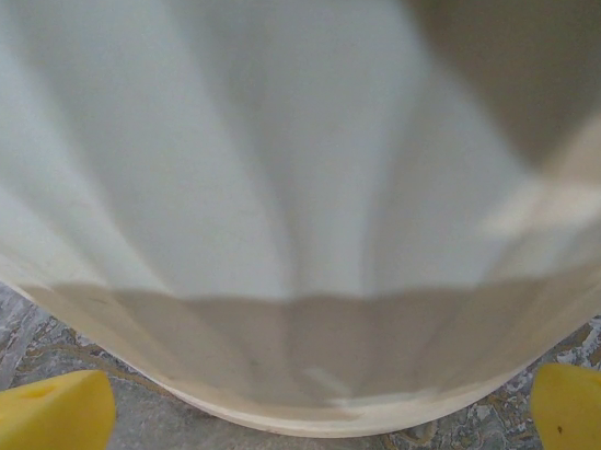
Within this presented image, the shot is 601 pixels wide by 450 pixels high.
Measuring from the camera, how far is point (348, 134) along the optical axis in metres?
0.043

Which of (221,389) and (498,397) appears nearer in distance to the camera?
(221,389)

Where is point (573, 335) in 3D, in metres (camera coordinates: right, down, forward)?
(0.100, 0.041, 0.151)

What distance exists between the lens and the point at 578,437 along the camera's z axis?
0.252 feet

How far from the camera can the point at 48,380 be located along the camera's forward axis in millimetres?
87

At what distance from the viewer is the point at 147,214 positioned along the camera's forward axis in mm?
53

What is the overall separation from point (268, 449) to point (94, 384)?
0.228ft

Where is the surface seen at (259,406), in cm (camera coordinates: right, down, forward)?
(-1.0, 4.4, 10.4)

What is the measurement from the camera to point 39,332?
16.9cm

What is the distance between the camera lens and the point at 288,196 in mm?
48

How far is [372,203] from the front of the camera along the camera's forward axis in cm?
4.9

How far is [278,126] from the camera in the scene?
0.139 ft

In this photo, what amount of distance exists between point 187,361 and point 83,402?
0.84 inches

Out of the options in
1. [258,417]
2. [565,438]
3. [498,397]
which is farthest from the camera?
[498,397]

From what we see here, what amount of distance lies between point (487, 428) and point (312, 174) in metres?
0.129

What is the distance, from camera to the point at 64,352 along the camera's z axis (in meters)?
0.163

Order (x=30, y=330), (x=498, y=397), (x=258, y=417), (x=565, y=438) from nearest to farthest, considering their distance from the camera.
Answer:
(x=565, y=438) → (x=258, y=417) → (x=498, y=397) → (x=30, y=330)

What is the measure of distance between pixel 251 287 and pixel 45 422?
4.6cm

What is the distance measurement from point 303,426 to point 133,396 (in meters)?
0.069

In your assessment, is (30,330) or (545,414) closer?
(545,414)

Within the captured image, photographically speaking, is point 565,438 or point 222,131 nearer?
point 222,131

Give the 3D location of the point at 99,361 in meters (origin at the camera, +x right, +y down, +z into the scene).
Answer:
(-0.074, 0.050, 0.159)

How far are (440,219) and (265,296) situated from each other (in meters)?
0.027
